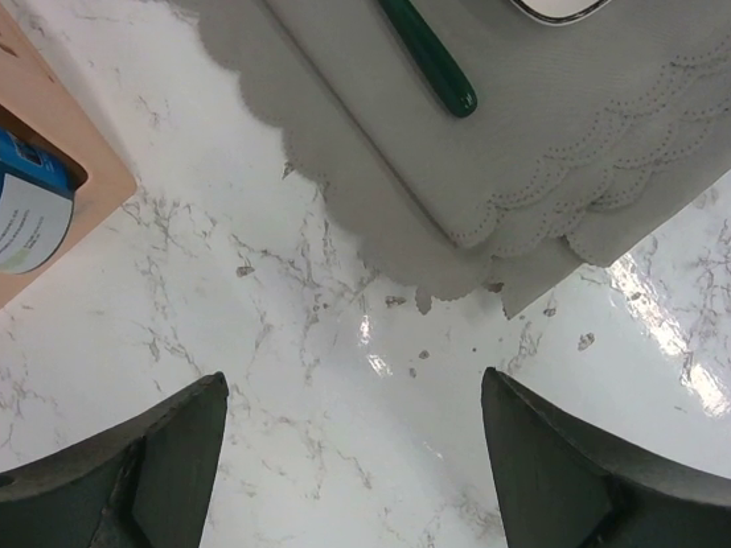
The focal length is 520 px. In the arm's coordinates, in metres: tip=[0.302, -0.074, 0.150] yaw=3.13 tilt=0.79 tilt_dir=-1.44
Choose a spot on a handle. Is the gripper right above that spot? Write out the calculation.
Handle: at (446, 78)
Spot straight below the gripper: (391, 328)
Error right in the picture ≈ 0.029 m
Error up in the picture ≈ 0.125 m
Picture right, in the arm's axes = (cos(yaw), sin(yaw)) = (cos(3.13), sin(3.13)) = (-1.000, 0.012)
Picture up, in the arm's axes = (-sin(yaw), cos(yaw)) = (-0.012, -1.000)
Move = error right × picture right + error up × picture up = 0.029 × (-1.000, 0.012) + 0.125 × (-0.012, -1.000) = (-0.031, -0.125) m
Goal = tip + move = (0.302, -0.074) + (-0.031, -0.125) = (0.271, -0.199) m
Length of the move = √((-0.031)² + (-0.125)²) = 0.129 m
Lined up (within 0.02 m)? 0.129 ≥ 0.02, so no
